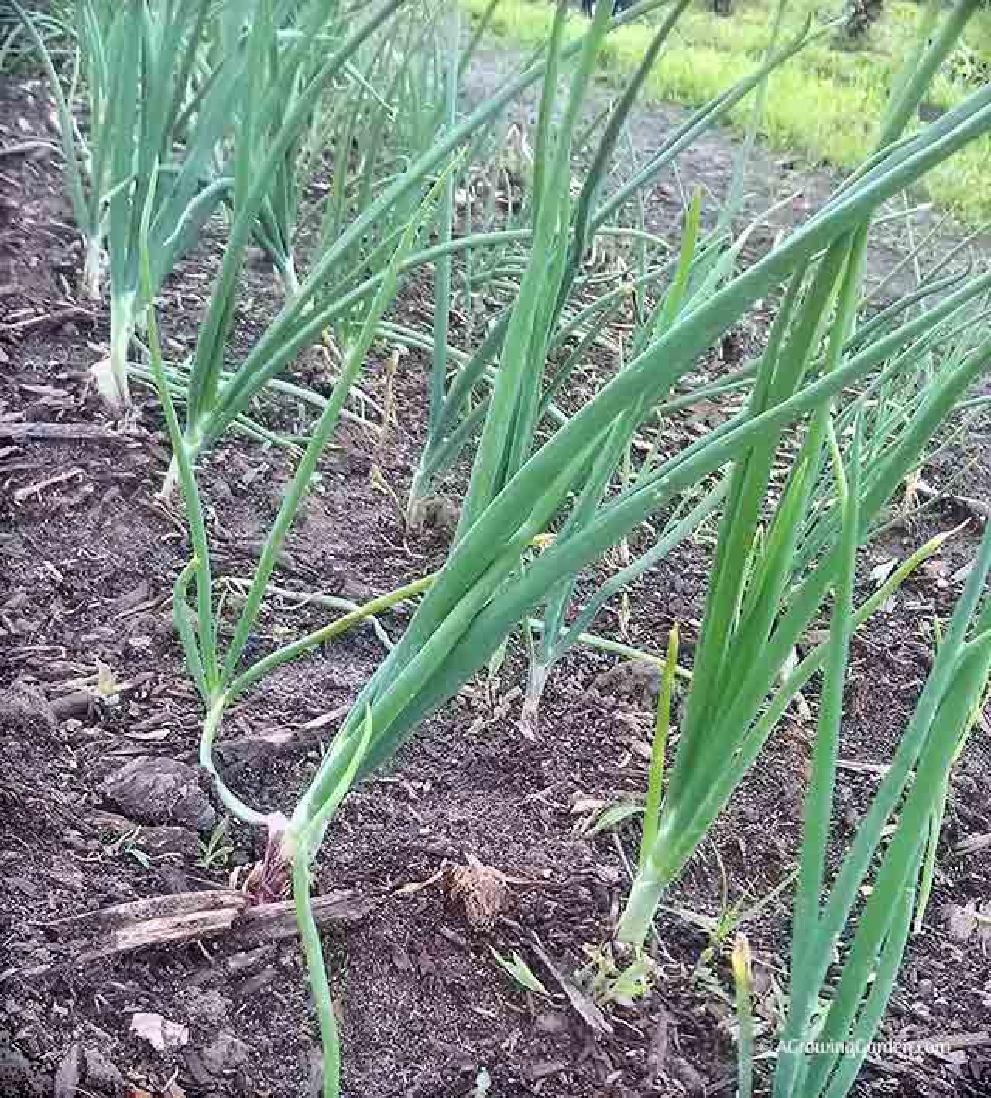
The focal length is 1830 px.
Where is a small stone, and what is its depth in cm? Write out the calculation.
Location: (160, 793)
Opposite edges: (106, 779), (216, 813)
Size in pixels = sqrt((216 - 106)**2 + (813 - 779)**2) = 115 px
Real size ~ 5.3 cm
Depth = focal length * real size / size in pixels = 1830 * 5.3 / 115 = 84.3 cm
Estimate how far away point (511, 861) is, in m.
0.86
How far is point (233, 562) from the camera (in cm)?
102.1
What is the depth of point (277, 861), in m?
0.79
